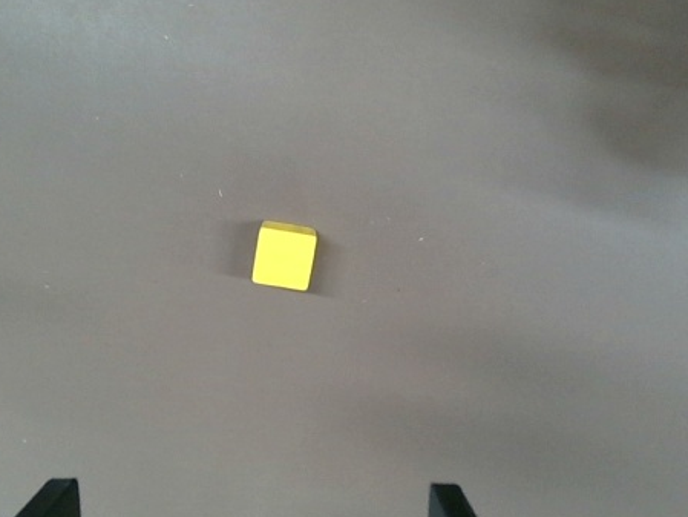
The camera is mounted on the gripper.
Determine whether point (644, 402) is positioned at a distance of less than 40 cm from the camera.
Nope
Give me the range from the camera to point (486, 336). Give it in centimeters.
58.5 cm
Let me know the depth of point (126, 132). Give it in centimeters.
53.5 cm
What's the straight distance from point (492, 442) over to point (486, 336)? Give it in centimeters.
11.4 cm
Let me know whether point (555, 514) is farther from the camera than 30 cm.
Yep
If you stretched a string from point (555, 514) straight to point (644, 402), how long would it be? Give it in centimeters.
14.8 cm
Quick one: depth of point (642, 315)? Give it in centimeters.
58.7 cm
